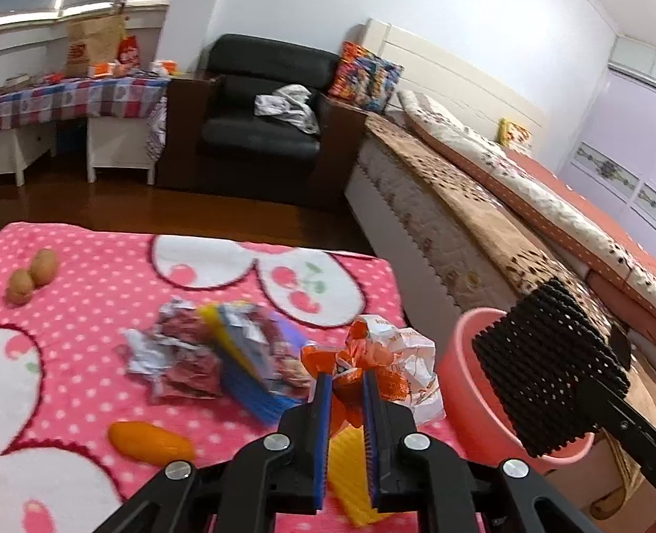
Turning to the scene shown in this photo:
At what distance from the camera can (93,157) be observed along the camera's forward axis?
1227 millimetres

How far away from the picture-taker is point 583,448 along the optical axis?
8.54 inches

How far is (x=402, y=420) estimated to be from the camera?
8.6 centimetres

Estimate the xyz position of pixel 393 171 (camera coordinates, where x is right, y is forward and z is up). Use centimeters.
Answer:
(24.1, 115.5, 35.8)

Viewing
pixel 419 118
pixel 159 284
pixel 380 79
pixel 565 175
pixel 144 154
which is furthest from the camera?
pixel 565 175

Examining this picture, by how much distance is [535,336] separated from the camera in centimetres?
15.9

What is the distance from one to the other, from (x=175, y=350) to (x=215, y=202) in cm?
131.1

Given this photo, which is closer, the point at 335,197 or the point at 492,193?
the point at 492,193

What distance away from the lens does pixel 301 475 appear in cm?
6.6

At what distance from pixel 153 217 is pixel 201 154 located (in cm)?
34.5

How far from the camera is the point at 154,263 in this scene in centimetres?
30.7

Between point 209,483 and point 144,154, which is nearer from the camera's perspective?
point 209,483

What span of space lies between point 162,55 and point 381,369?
2.09 meters

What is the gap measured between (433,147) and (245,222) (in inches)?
35.09

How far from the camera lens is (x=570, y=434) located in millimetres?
130

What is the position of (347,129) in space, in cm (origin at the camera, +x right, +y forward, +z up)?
(8.2, 136.9, 62.1)

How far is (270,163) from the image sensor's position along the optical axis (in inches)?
54.83

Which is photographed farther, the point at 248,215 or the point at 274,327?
the point at 248,215

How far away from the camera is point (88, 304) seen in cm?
24.3

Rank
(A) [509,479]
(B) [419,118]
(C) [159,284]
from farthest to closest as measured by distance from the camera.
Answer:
(B) [419,118] > (C) [159,284] > (A) [509,479]

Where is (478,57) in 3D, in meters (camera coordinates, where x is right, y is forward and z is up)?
(1.030, 1.753, 1.526)

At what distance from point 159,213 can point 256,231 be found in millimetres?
443

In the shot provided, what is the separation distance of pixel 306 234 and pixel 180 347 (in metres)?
1.20
